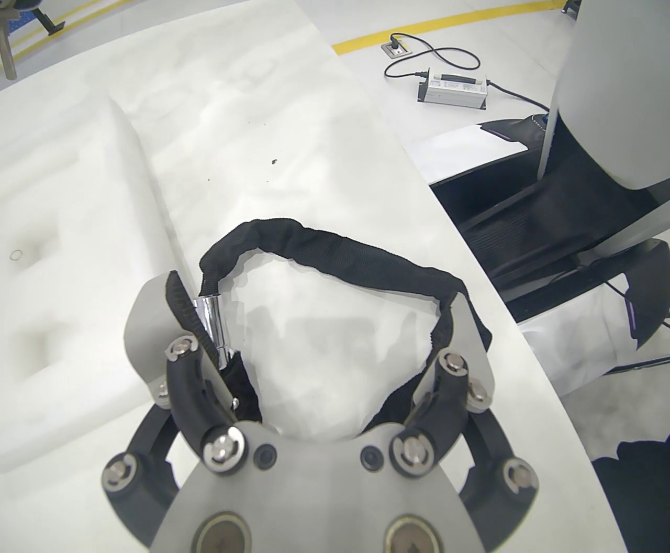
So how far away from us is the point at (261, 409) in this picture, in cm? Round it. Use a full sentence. The photo places the point at (261, 409) at a depth of 17 cm.
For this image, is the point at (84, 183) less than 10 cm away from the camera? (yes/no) no
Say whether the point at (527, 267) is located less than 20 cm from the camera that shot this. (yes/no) no
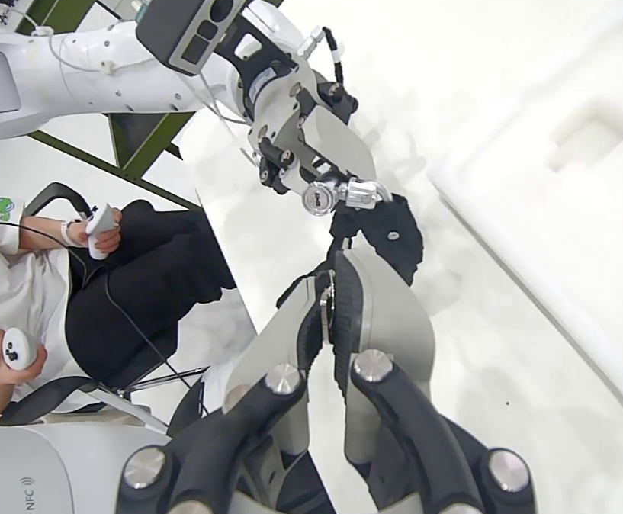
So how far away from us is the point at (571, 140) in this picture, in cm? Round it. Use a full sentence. The photo places the point at (571, 140) at a depth of 27 cm.
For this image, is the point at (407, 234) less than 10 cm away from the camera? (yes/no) no
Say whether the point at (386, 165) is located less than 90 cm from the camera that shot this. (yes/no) yes
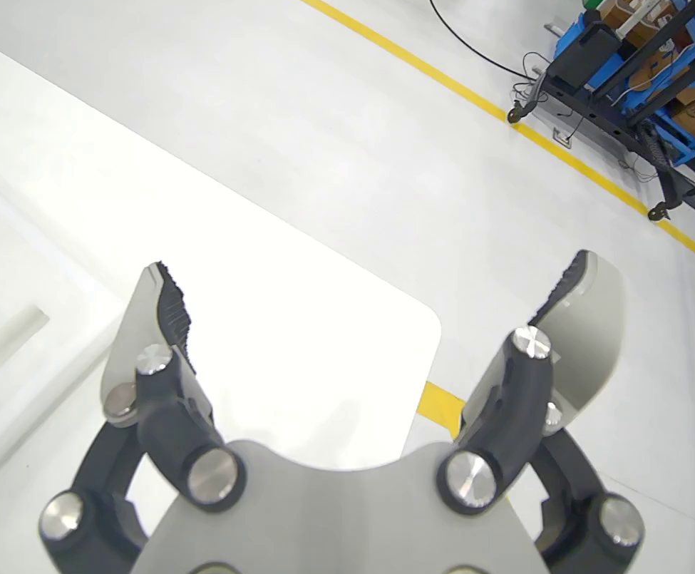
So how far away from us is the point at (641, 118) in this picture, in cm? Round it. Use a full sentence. The photo places the point at (641, 118) at a depth of 170 cm.
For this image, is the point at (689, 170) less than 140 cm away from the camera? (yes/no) no
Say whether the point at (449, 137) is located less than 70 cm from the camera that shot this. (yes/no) no
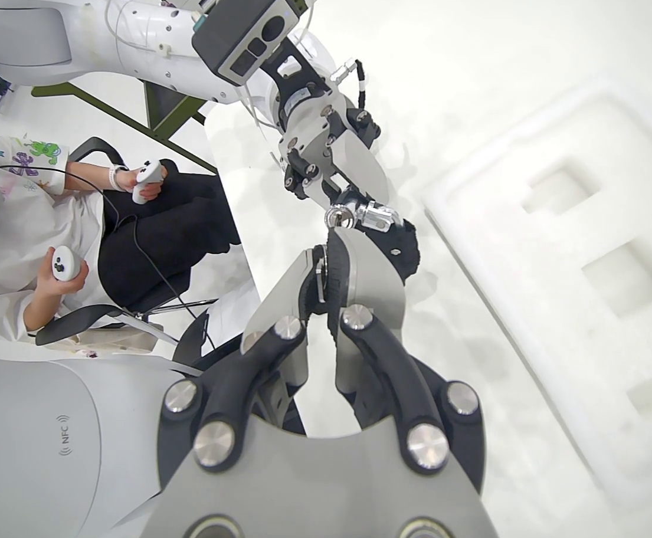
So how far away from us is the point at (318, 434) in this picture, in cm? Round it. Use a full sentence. The photo places the point at (318, 434) at a depth of 36 cm.
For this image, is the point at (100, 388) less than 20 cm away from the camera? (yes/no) no
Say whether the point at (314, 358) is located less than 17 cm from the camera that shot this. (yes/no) no
